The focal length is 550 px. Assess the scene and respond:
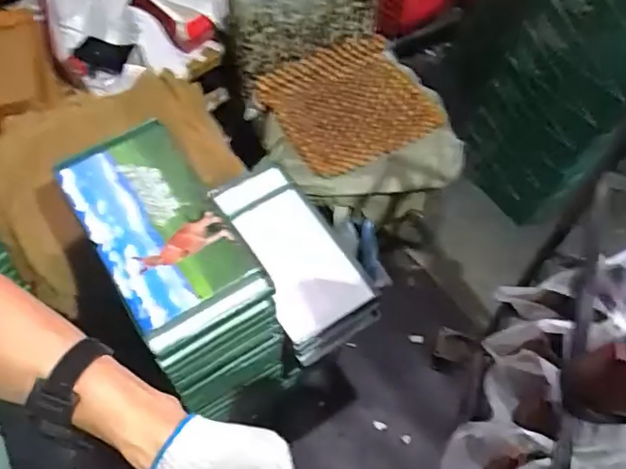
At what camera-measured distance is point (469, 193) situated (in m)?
1.911

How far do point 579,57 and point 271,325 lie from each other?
1044mm

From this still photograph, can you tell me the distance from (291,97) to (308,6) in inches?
9.55

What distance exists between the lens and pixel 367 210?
1.570m

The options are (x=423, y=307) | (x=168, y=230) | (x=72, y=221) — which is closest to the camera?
(x=168, y=230)

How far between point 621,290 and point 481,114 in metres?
1.039

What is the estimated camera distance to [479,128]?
1.797m

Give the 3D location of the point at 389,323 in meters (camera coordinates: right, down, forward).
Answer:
(0.238, 0.277, 1.703)

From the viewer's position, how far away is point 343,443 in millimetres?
1550

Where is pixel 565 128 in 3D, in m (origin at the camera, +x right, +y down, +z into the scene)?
(0.707, -0.296, 1.588)

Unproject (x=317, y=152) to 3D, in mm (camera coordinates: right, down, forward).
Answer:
(11, -220, 1497)

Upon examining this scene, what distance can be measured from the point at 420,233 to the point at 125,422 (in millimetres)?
1688

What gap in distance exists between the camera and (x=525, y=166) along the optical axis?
5.765ft

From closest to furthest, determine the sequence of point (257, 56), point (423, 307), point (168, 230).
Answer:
point (168, 230), point (257, 56), point (423, 307)

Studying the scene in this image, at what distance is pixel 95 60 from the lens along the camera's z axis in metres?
1.468

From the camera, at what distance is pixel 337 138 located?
1.533 meters

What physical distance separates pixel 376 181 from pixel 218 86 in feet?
1.867

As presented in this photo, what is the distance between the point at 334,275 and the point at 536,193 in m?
0.927

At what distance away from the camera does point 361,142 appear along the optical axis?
1.532 meters

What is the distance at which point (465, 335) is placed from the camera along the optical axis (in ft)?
5.102

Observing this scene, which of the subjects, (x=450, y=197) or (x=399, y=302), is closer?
(x=399, y=302)

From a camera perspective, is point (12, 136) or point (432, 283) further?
point (432, 283)

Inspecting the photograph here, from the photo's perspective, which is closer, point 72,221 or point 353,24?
point 72,221
